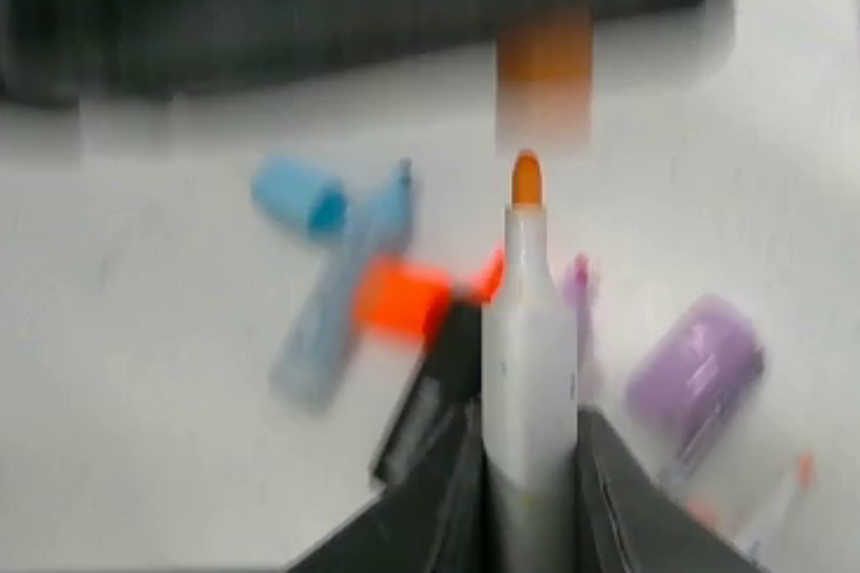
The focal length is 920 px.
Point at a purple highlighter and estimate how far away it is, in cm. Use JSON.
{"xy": [692, 380], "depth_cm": 28.5}
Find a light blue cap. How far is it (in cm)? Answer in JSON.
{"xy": [302, 197], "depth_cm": 37.1}
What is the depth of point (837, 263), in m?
0.301
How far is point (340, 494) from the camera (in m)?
0.327
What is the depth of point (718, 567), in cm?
8.2
